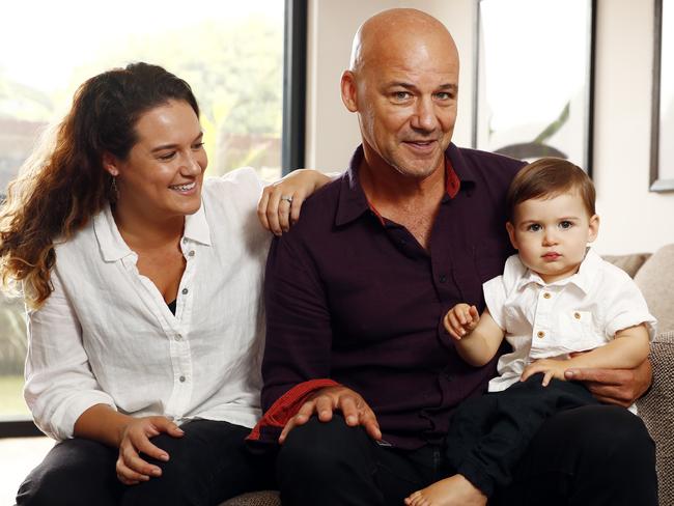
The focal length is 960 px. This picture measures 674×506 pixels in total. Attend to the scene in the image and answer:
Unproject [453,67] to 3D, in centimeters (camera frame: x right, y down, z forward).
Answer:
(24, -38, 195)

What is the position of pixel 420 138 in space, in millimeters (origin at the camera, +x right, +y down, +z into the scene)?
(169, -233, 1939)

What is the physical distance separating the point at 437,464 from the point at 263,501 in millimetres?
339

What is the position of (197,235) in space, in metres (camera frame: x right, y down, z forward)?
(-0.30, -0.04, 2.05)

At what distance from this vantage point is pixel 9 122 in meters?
4.66

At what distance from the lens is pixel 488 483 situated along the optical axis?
1.64 m

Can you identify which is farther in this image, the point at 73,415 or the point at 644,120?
the point at 644,120

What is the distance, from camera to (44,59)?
4.69m

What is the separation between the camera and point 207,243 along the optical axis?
2049mm

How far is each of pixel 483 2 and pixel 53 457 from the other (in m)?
3.26

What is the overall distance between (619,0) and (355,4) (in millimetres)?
1704

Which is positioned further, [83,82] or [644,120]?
[644,120]

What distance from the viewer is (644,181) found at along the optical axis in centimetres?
337

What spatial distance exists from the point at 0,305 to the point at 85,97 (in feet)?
9.20

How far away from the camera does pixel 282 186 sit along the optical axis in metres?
2.03

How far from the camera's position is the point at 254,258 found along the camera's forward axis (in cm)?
209

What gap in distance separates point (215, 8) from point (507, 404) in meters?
3.71

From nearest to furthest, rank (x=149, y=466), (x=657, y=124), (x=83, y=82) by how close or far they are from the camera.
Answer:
(x=149, y=466) → (x=83, y=82) → (x=657, y=124)

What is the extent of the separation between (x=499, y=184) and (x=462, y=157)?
0.33ft

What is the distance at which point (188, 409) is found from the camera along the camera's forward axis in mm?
1955

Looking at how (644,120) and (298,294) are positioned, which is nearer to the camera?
(298,294)

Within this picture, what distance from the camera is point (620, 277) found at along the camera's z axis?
1.82 metres

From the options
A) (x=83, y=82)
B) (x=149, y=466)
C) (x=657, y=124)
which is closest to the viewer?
(x=149, y=466)
